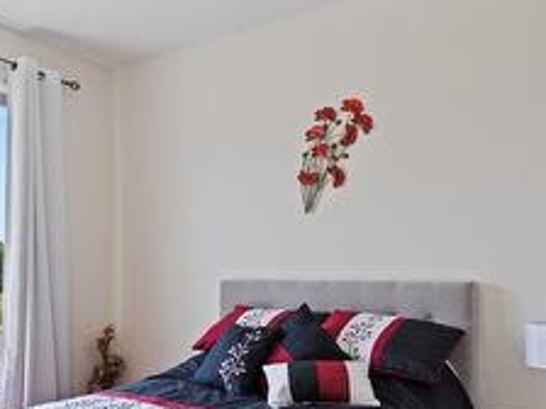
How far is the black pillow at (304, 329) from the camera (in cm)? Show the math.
Endpoints: (271, 356), (348, 356)
True size ≈ 33.8 cm
Size in pixels = 348 - 271 = 77 px
Focal length ≈ 570 px
Distance from the camera = focal length × true size / size in pixels = 570 × 33.8 / 77 = 250.2 cm
